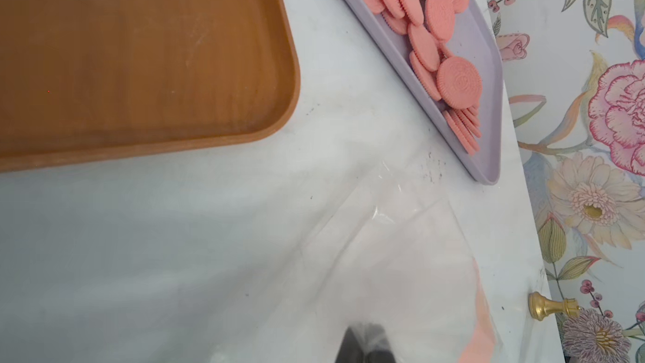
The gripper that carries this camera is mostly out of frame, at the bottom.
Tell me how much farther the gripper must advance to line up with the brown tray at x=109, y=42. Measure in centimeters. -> 4.7 centimeters.
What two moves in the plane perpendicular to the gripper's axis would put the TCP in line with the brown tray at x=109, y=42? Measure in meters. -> Left: 0.085 meters; up: 0.076 meters.
